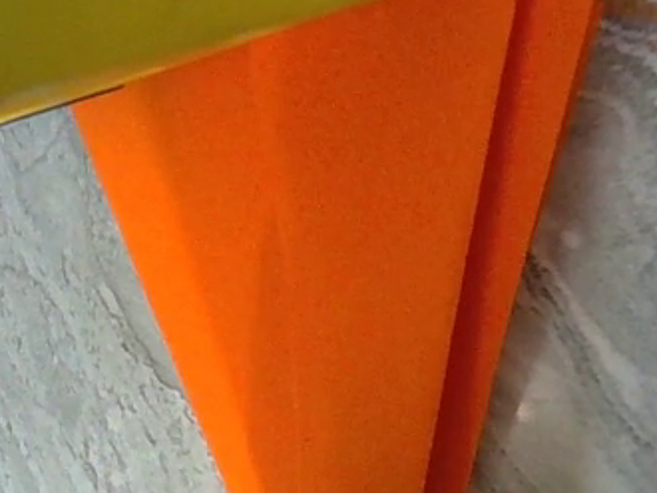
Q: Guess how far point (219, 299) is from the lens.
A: Roughly 9.6 cm
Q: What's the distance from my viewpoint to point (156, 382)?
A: Roughly 11.0 cm
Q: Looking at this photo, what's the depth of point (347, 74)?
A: Roughly 7.3 cm
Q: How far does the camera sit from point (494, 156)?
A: Roughly 6.9 cm
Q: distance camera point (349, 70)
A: Roughly 7.3 cm
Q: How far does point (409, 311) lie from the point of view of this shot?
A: Roughly 7.4 cm
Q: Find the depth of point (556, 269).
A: Roughly 7.0 cm
